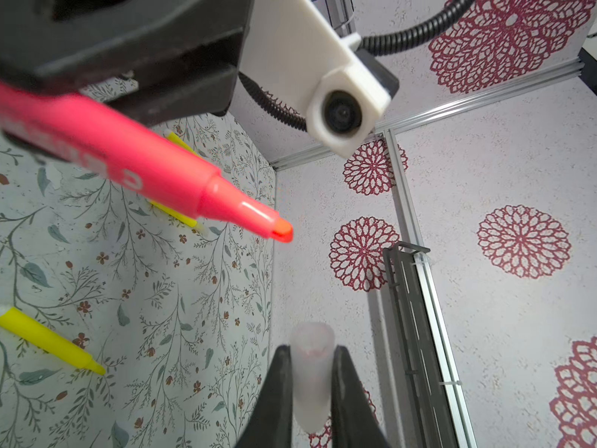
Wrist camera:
At what distance from the camera does the spot at pixel (506, 171) appear in cm?
Answer:
62.7 centimeters
How far into the scene is the spot at pixel (123, 354), counting from the camera in cm?
Answer:
34.5 centimeters
How far apart, point to point, are the spot at pixel (537, 177) and the spot at pixel (220, 399) in cm?
Answer:
85.6 centimeters
Can you estimate how far the spot at pixel (123, 354) is from the spot at pixel (506, 171) in cm?
Answer:
87.7 centimeters
